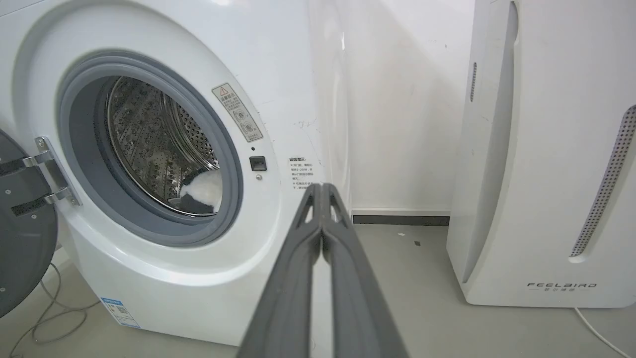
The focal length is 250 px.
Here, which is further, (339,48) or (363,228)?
(363,228)

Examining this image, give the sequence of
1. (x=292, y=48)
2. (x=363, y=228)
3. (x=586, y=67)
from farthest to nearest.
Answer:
(x=363, y=228) > (x=586, y=67) > (x=292, y=48)

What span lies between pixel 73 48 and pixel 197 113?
0.21 metres

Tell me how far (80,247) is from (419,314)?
807 millimetres

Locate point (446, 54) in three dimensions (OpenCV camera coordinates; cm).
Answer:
(36.3, -34.2, 67.6)

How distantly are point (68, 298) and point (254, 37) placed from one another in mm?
1082

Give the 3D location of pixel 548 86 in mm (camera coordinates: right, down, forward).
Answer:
(357, -140, 363)

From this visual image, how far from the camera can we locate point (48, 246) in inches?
17.52

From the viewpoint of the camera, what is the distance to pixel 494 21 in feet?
1.34

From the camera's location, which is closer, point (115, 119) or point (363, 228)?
point (115, 119)

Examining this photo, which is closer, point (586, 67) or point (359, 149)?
point (586, 67)

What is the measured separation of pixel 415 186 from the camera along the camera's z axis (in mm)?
865

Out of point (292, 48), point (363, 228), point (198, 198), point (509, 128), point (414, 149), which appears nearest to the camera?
point (292, 48)

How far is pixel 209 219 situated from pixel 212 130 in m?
0.24

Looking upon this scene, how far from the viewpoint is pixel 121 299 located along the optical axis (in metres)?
0.57

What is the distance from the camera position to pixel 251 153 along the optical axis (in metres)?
0.35

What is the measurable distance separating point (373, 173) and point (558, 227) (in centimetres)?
50.9

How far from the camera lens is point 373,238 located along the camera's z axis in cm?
90.4

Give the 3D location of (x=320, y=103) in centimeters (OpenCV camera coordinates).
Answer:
(0.3, -8.6, 28.8)

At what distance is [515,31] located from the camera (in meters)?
0.36

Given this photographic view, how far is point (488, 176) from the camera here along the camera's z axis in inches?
19.12

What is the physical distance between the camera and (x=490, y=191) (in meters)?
0.50

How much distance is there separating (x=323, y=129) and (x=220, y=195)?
14.60 inches
